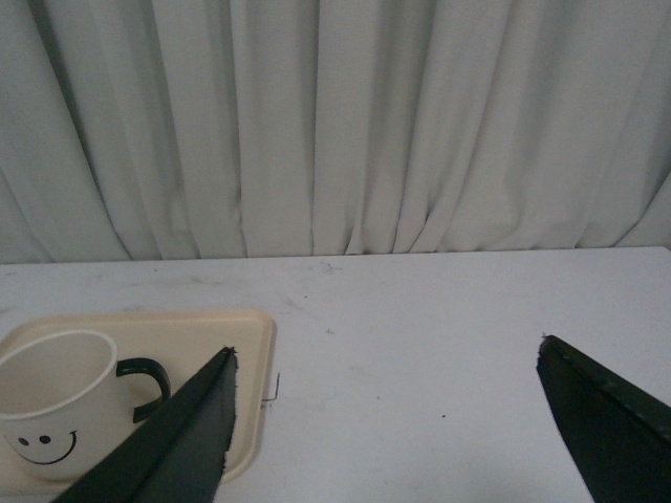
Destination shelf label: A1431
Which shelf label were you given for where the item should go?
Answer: The item should go to the shelf labelled A1431.
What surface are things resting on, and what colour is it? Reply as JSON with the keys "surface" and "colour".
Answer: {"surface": "table", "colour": "white"}
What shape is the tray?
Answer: The tray looks rectangular with rounded corners.
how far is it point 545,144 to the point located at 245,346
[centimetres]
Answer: 45.6 cm.
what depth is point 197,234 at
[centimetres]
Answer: 60.8 cm.
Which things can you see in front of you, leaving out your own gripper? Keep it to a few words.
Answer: Mug, tray, table, curtain
